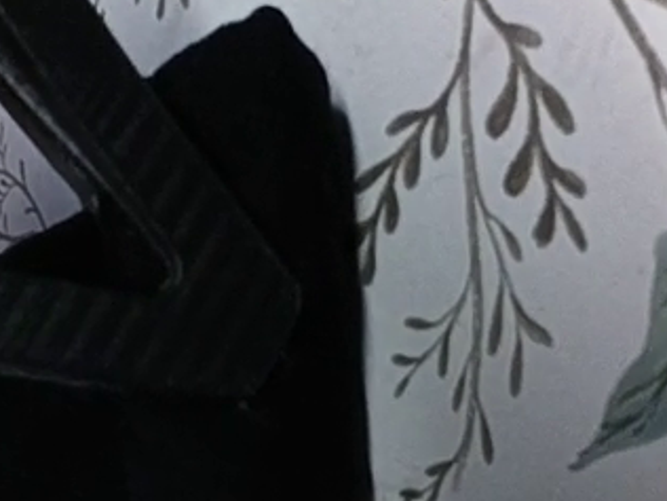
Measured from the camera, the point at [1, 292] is 3 inches away.
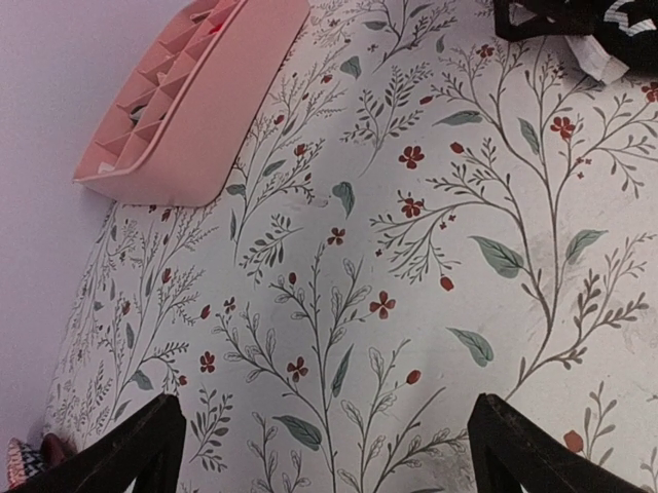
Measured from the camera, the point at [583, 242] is 5 inches away.
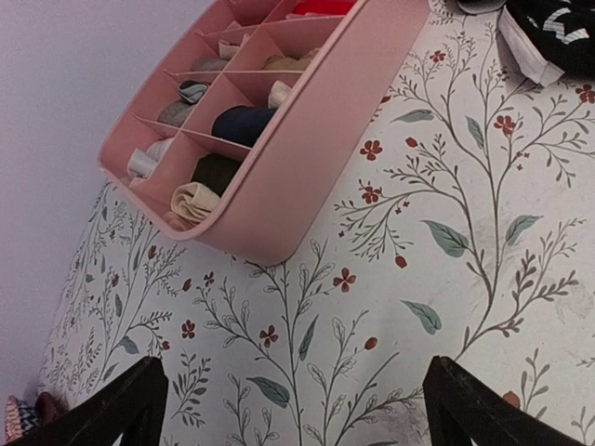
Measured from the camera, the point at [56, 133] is 15 inches away.
